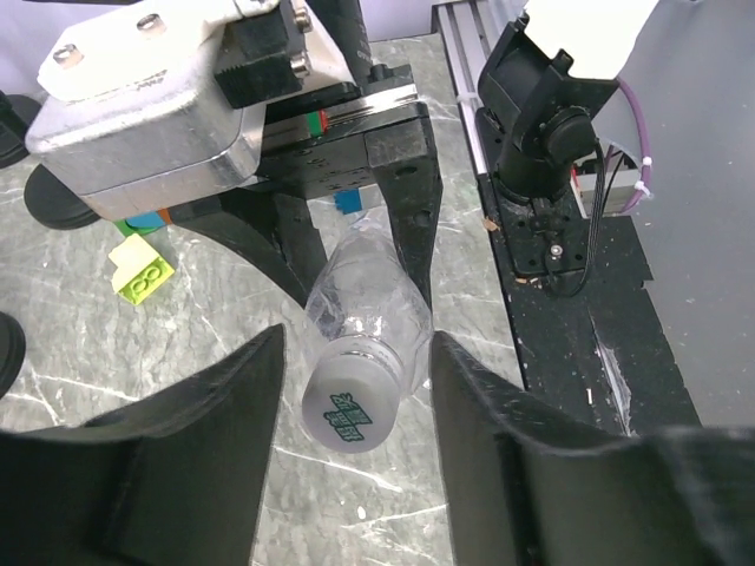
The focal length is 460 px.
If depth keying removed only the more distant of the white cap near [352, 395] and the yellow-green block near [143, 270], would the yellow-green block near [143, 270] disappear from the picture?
Yes.
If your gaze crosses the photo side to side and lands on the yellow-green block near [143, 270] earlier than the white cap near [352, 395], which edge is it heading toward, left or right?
Right.
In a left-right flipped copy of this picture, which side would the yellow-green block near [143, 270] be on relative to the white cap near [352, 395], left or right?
Right.
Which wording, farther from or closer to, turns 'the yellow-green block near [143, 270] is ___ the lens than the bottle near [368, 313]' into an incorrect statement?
Closer to.
